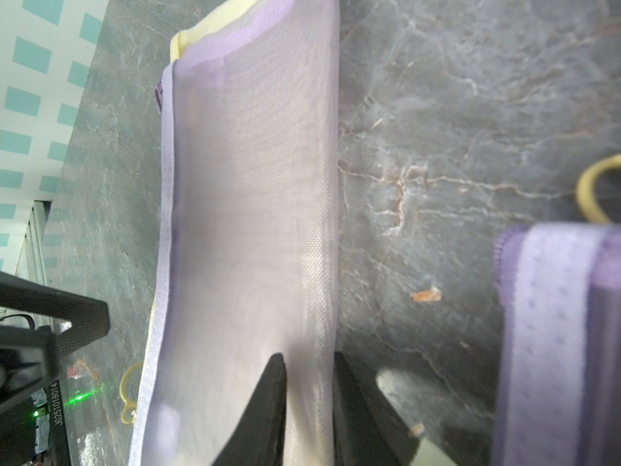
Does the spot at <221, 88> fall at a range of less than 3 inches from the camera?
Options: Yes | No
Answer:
No
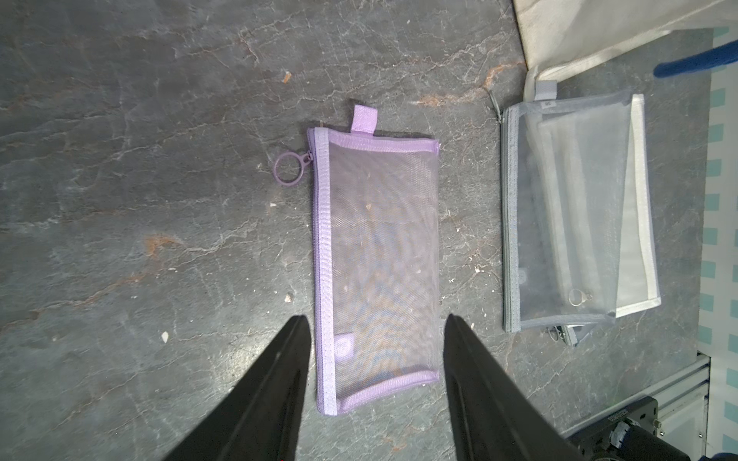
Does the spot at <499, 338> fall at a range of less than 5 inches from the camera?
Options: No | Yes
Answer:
No
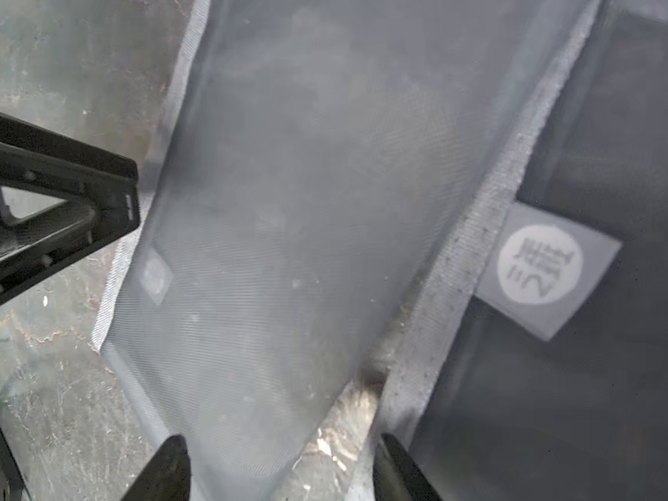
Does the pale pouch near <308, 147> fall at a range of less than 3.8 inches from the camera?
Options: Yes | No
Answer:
No
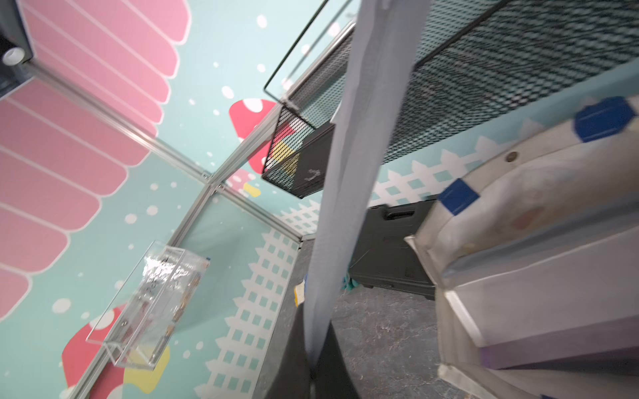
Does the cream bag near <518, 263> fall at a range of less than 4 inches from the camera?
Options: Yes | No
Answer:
No
